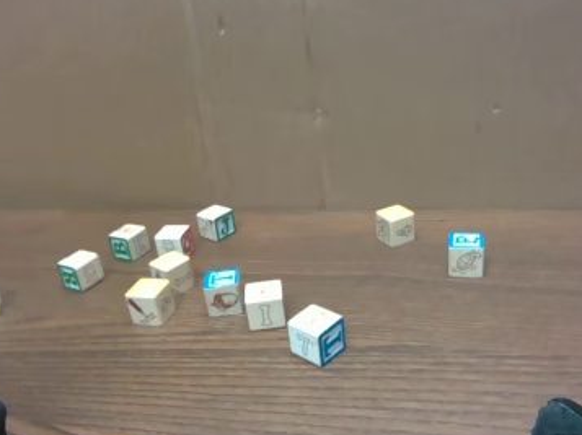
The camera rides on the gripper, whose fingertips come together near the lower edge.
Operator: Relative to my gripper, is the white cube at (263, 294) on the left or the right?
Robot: Left.
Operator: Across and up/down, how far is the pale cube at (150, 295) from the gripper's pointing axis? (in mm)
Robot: The sideways and vertical offset from the gripper's axis to the pale cube at (150, 295) is 116 mm to the left and 170 mm down.
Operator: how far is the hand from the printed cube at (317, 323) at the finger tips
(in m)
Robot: 0.299 m in a straight line.
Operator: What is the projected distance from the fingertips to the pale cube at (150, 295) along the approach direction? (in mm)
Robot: About 319 mm, forward only.
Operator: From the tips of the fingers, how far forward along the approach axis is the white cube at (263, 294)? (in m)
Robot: Roughly 0.304 m ahead of the tips.
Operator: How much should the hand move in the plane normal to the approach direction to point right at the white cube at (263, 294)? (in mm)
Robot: To center the white cube at (263, 294) on the tool axis, the gripper moves 18 mm to the left and 159 mm down.
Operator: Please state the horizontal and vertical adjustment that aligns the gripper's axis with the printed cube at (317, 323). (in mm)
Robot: Shift 24 mm to the right and 154 mm down.
